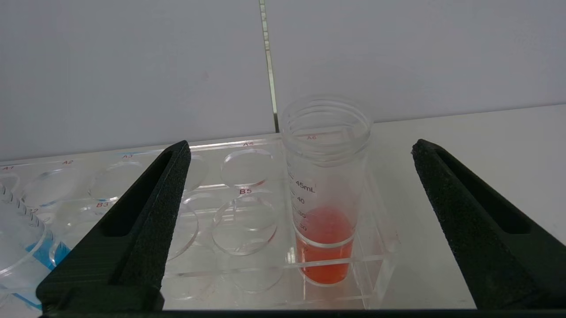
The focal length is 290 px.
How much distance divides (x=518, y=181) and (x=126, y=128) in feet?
1.209

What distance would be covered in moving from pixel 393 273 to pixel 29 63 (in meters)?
0.337

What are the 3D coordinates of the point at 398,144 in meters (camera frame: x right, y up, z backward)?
(0.118, 0.013, -0.284)

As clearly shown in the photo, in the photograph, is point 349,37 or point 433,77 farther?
point 433,77

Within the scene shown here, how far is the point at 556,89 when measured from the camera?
0.922 feet

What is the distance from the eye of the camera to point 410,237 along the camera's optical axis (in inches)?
8.19

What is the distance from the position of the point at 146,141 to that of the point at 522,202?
350 mm

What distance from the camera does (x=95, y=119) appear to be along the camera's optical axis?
0.936 feet

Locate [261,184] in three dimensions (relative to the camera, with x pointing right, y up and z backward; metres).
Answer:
(-0.016, -0.024, -0.247)

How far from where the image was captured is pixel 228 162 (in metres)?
0.274

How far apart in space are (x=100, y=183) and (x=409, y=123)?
0.321 meters

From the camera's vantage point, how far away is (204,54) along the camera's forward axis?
242 millimetres

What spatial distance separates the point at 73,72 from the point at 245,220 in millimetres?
202

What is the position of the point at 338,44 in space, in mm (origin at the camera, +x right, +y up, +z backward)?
(50, 96, -241)

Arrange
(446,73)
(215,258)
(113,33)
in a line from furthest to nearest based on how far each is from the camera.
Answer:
(446,73), (113,33), (215,258)

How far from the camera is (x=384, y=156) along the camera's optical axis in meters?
0.275

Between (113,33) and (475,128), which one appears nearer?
(113,33)

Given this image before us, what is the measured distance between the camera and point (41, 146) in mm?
308

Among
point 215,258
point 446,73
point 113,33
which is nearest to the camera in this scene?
point 215,258

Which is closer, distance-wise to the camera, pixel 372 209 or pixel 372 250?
pixel 372 250

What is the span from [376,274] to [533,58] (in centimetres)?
24.5

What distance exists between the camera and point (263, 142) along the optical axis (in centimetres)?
29.6

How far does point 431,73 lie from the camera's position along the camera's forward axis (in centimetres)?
26.3
